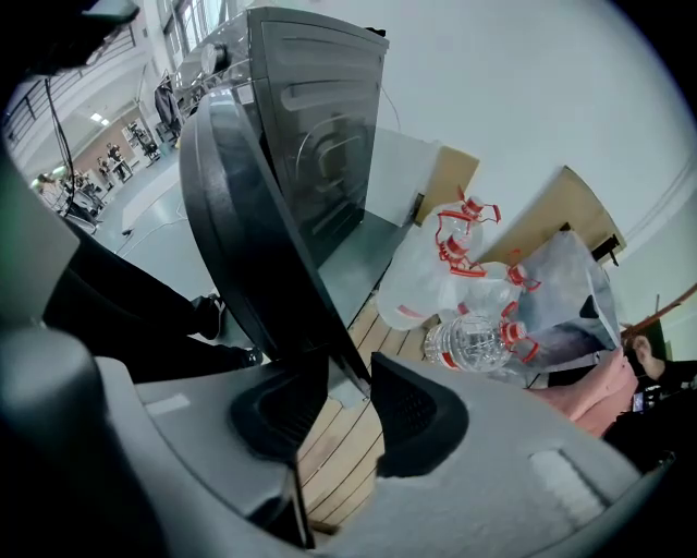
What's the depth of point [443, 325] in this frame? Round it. 68 cm.
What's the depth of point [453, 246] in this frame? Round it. 37 cm.
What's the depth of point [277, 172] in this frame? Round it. 31 cm.
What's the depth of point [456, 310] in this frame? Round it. 71 cm.
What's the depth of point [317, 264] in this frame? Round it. 74 cm.
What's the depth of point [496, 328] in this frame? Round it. 41 cm.
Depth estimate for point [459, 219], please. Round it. 39 cm from the camera.
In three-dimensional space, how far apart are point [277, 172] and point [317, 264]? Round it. 46 cm
